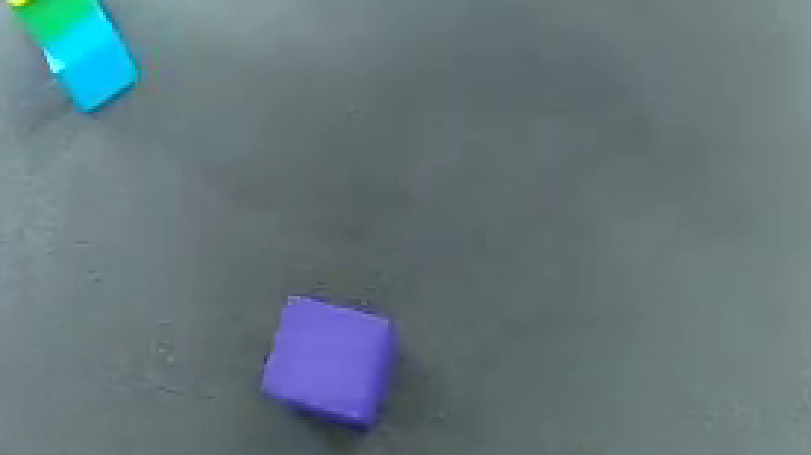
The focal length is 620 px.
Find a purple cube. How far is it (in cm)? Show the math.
Location: (333, 353)
Opposite edges: (275, 347), (386, 375)
Apparent size = √((386 - 275)² + (375 - 347)²) = 114 px
True size ≈ 3.3 cm
Distance = focal length × true size / apparent size = 620 × 3.3 / 114 = 17.9 cm
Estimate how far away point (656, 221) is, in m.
0.21
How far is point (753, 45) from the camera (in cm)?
22.9
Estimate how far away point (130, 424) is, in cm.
20.2
